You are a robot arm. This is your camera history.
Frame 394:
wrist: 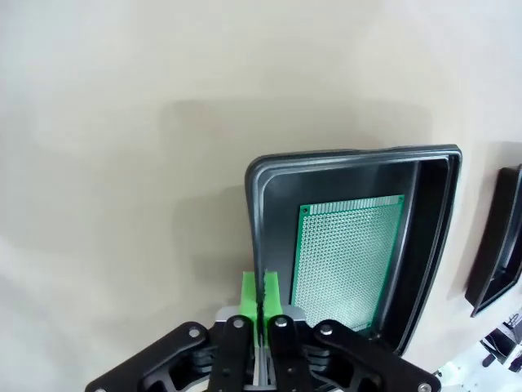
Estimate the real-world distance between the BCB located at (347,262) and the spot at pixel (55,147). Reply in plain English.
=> My estimate is 17.9 cm.
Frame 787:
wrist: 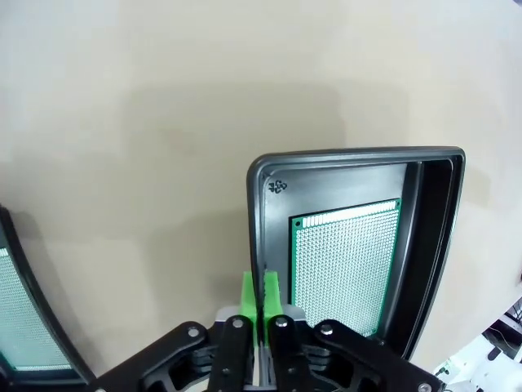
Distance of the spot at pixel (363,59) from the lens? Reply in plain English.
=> 19.1 cm from the camera.
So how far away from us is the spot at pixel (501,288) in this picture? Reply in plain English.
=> I'd estimate 39.5 cm.
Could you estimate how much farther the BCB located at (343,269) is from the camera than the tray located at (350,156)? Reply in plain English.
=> 5.2 cm.
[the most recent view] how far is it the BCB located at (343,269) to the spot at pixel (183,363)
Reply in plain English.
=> roughly 11.2 cm
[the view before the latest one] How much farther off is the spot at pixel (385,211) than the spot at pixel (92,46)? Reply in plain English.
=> 5.8 cm behind.
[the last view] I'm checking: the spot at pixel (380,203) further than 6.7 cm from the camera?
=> yes
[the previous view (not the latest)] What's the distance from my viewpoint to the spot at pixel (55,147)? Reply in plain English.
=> Looks like 12.4 cm.
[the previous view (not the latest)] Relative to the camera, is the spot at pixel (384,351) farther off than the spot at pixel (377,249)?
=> no
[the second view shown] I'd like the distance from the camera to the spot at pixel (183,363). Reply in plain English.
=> Depth: 8.8 cm.
